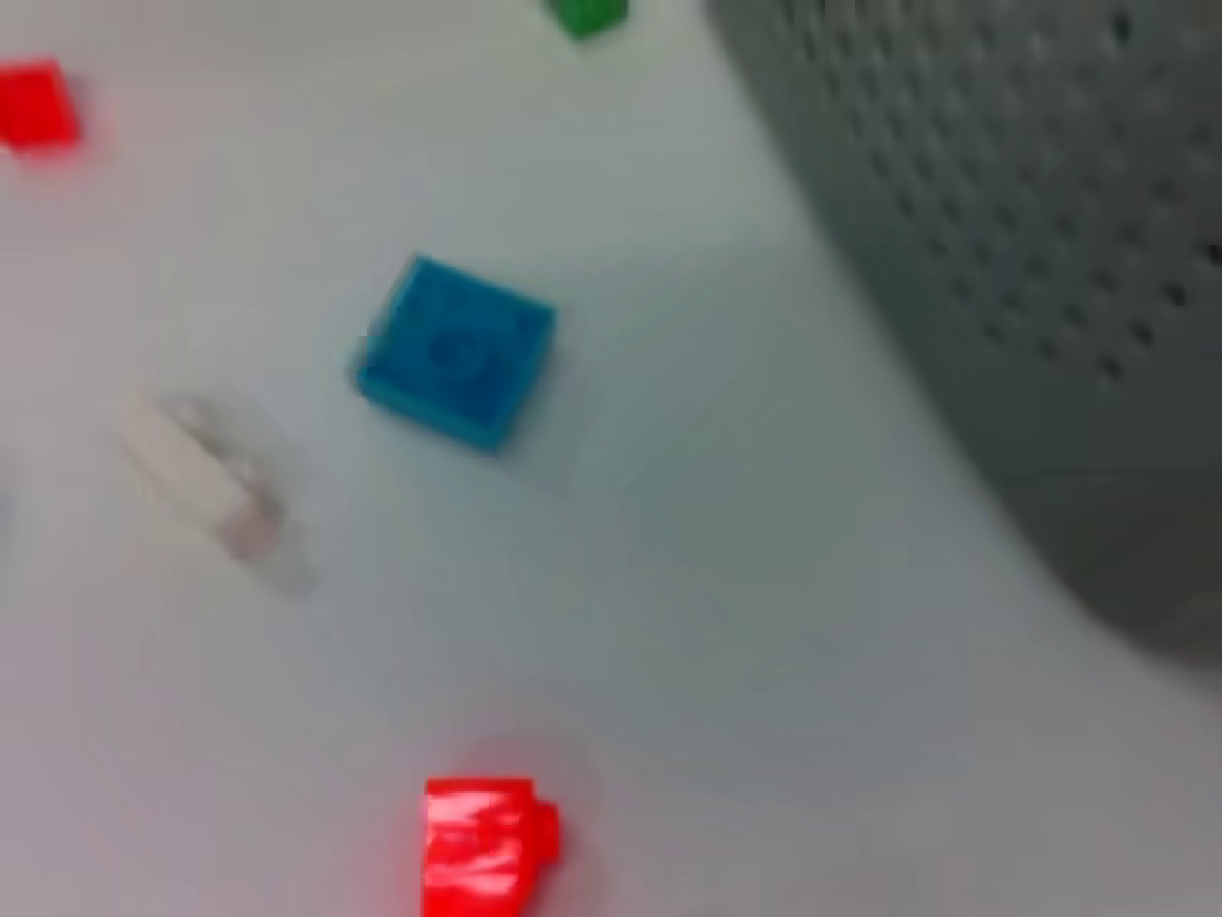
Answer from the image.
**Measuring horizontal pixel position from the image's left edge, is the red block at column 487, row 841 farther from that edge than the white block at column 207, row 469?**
yes

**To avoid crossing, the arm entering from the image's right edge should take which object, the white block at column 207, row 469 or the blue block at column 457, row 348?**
the blue block

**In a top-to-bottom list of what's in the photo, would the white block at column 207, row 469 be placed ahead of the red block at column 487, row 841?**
yes

